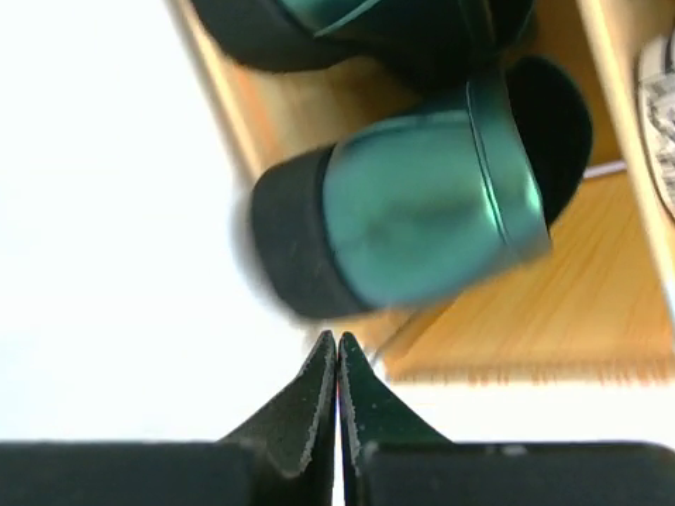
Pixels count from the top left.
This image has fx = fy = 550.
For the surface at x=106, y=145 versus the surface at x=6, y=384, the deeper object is the surface at x=106, y=145.
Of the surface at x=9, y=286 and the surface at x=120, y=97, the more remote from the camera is the surface at x=120, y=97.
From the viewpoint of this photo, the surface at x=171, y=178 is 22 cm away.
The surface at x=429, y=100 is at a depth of 20 cm.
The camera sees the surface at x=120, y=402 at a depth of 19 cm.
